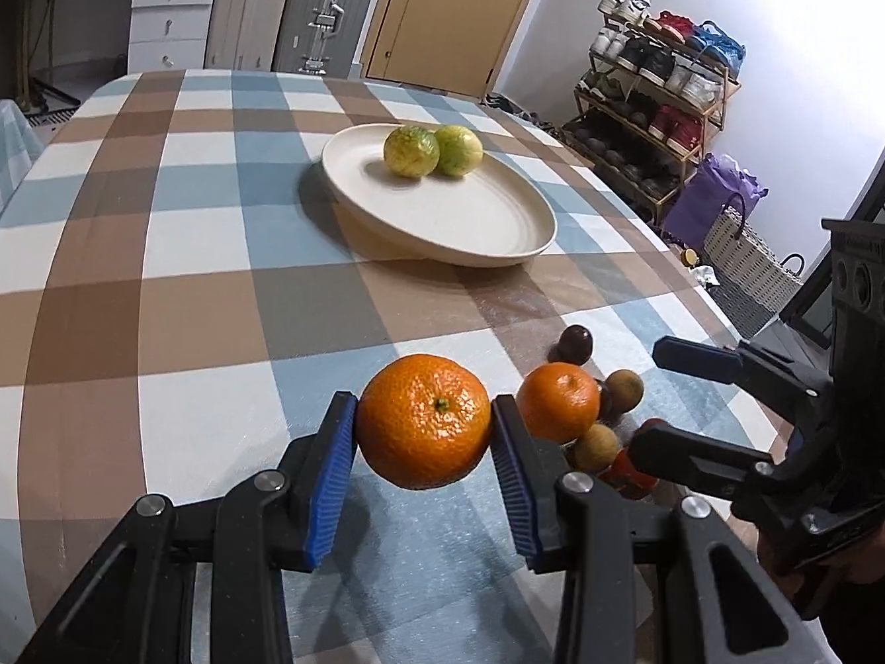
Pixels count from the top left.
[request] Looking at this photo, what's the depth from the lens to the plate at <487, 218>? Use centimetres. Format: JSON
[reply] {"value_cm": 34.1}
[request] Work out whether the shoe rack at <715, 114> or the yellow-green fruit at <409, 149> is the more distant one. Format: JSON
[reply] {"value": "shoe rack"}
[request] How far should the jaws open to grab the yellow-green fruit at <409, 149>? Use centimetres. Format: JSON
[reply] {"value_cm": 4.7}
